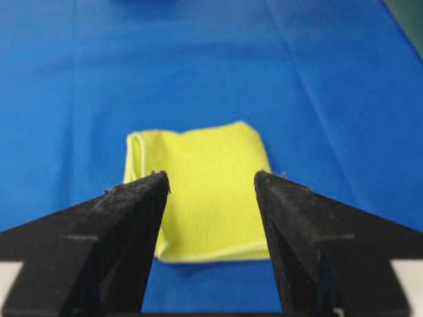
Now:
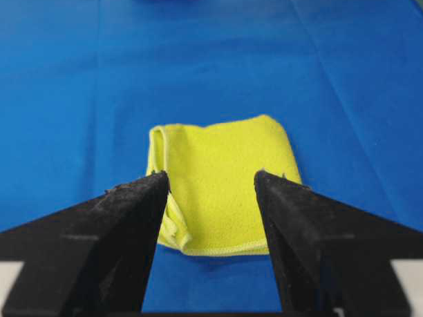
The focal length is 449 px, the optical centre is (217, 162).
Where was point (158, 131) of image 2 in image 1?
[136, 137]
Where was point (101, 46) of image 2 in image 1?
[78, 47]
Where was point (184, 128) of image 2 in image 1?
[161, 133]
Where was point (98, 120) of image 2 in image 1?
[75, 123]
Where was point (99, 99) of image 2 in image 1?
[75, 102]
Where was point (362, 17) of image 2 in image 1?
[336, 24]
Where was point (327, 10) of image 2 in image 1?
[303, 16]
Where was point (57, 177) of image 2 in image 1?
[33, 181]
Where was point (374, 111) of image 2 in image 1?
[347, 118]
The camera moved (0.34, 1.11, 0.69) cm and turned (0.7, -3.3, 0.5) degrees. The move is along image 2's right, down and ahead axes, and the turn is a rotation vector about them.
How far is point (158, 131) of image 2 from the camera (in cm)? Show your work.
In image 1: (136, 137)
Lens distortion: small
With the camera's turn undone = (136, 137) rotated by (-0.7, 3.3, -0.5) degrees = (162, 143)
Disparity in y = 143 − 131 = 12 px
Pixels from centre = 143 − 162 = -19 px
Depth = (focal length × move down − pixels from centre × move ahead) / disparity = (449 × 1.11 − (-19) × 0.69) / 12 = (498.39 − (-13.11)) / 12 = 511.5 / 12 = 42.6 cm
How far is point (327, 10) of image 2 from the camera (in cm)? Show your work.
In image 1: (303, 16)
Lens distortion: small
With the camera's turn undone = (303, 16) rotated by (-0.7, 3.3, -0.5) degrees = (328, 19)
Disparity in y = 19 − 10 = 9 px, too small to triangulate
Depth ≈ 63.8 cm
